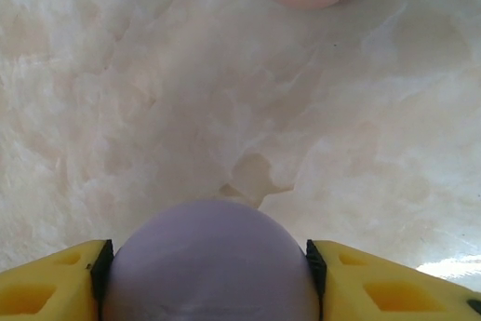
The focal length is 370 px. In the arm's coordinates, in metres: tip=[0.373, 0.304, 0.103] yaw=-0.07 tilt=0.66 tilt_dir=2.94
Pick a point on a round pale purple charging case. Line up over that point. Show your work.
Round pale purple charging case: pixel (211, 277)
Spot straight below the gripper: (211, 261)
Offset right in the picture ≈ 0.008 m
Offset up in the picture ≈ 0.009 m (as if seen from straight overhead; perspective puts the point's pixel below the landing spot)
Picture right, in the arm's axes = (cos(yaw), sin(yaw)) = (cos(-0.07), sin(-0.07)) = (0.998, -0.070)
Picture up, in the arm's axes = (-sin(yaw), cos(yaw)) = (0.070, 0.998)
Move = offset right * picture right + offset up * picture up = 0.008 * (0.998, -0.070) + 0.009 * (0.070, 0.998) = (0.009, 0.008) m
Goal = tip + move = (0.373, 0.304) + (0.009, 0.008) = (0.382, 0.312) m
Length of the move = sqrt(0.009^2 + 0.008^2) = 0.012 m
Lined up already (within 0.02 m)? 0.012 < 0.02, so yes
